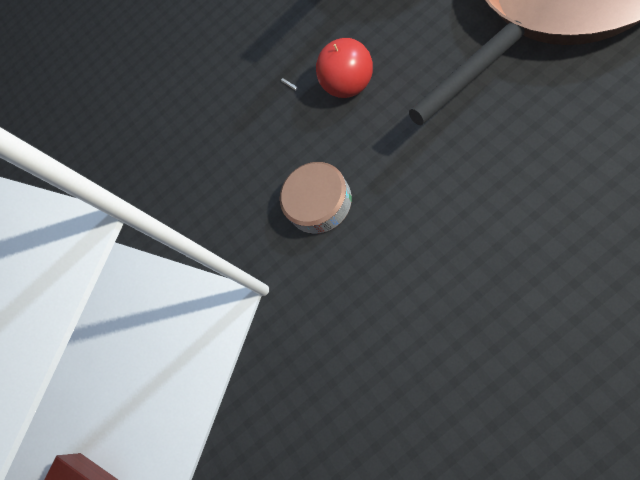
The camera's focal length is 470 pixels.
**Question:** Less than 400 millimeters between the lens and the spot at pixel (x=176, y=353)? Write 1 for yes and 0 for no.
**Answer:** 0

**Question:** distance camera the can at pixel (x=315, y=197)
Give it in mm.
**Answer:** 565 millimeters.

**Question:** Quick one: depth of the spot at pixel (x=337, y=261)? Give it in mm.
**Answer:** 567 millimeters.

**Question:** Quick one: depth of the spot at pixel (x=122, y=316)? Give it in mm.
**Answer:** 632 millimeters.

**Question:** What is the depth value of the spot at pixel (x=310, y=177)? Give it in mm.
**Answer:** 577 millimeters.

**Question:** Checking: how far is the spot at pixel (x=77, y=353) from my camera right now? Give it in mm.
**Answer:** 635 millimeters.

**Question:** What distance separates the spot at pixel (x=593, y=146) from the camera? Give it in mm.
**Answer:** 517 millimeters.

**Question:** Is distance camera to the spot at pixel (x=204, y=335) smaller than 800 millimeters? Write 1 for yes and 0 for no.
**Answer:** 1

